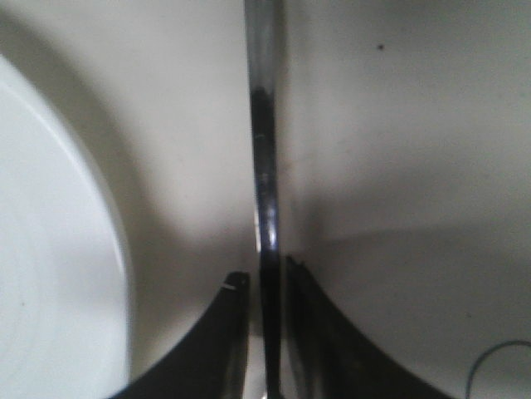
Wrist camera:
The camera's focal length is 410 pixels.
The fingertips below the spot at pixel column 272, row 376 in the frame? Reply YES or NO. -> NO.
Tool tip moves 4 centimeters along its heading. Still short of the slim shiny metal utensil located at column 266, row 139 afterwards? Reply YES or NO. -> NO.
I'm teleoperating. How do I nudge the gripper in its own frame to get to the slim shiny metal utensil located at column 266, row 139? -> Left by 0.2 centimeters, up by 4.3 centimeters, forward by 1.8 centimeters.
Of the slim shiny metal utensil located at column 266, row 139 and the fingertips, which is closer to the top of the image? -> The slim shiny metal utensil located at column 266, row 139.
